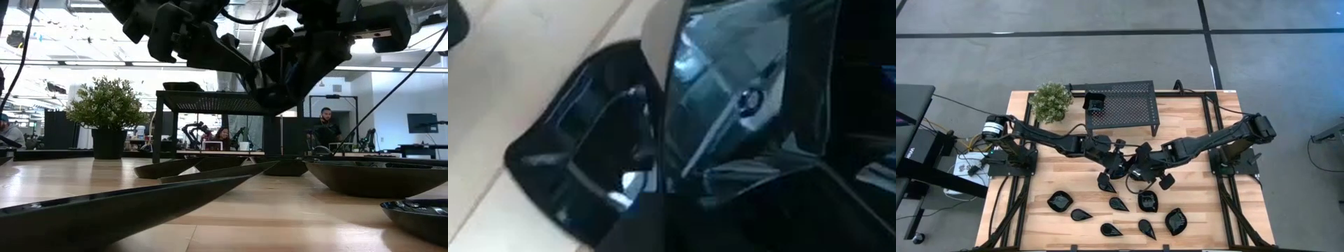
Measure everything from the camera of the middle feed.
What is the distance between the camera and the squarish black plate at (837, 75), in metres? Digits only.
0.126

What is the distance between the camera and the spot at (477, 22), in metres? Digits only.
0.197

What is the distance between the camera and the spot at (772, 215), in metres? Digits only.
0.121

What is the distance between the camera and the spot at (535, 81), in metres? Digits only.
0.206

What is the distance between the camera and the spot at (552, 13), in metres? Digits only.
0.208

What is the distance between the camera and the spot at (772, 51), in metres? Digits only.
0.120

